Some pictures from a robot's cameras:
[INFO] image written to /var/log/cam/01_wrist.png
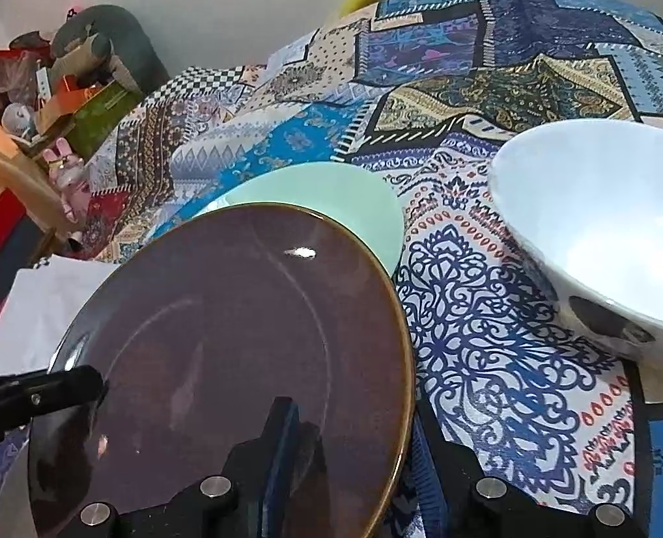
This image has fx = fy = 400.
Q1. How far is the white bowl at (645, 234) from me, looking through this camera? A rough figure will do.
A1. about 6 inches

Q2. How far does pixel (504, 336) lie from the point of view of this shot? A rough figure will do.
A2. about 5 inches

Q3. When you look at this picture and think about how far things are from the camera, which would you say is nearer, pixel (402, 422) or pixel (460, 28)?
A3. pixel (402, 422)

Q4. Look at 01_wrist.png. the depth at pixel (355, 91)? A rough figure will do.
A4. about 15 inches

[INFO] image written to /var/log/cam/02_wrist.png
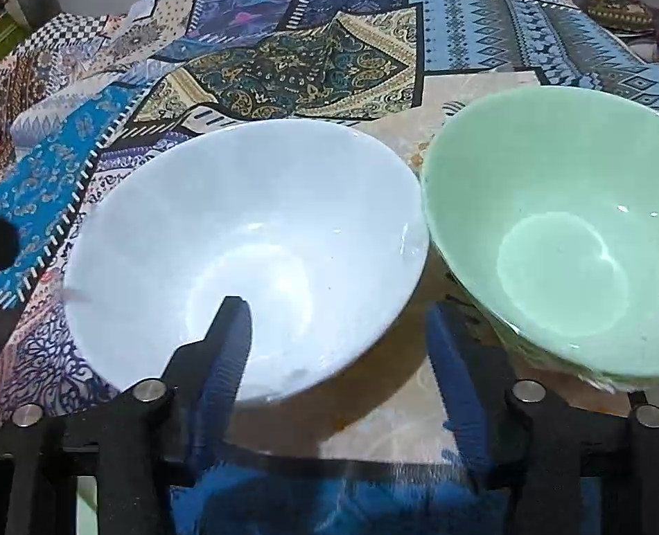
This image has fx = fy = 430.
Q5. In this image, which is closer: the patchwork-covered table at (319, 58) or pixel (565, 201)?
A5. pixel (565, 201)

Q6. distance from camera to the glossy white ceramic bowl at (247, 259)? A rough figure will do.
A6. about 8 inches

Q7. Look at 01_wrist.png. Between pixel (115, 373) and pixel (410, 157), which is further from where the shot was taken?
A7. pixel (410, 157)

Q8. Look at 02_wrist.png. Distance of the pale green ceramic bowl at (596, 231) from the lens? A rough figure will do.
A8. about 7 inches

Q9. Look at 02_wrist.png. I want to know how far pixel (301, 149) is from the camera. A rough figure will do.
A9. about 7 inches

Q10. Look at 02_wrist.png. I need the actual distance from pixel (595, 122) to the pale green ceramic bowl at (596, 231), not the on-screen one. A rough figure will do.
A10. about 2 inches

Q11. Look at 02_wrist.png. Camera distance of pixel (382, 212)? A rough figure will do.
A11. about 6 inches

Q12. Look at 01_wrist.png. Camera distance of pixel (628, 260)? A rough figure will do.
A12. about 6 inches

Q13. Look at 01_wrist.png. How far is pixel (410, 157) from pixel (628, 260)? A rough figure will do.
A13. about 6 inches

